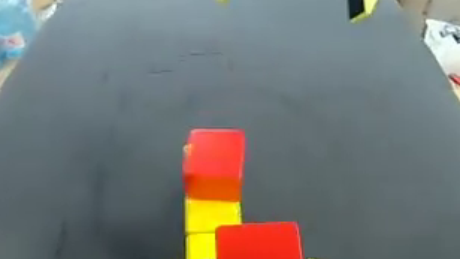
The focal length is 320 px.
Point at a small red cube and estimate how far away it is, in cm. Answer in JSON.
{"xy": [260, 258], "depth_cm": 10.8}
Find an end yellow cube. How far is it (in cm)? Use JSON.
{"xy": [203, 213], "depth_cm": 18.0}
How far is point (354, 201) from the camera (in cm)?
29.4
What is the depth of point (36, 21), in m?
1.556
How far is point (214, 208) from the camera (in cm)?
18.3
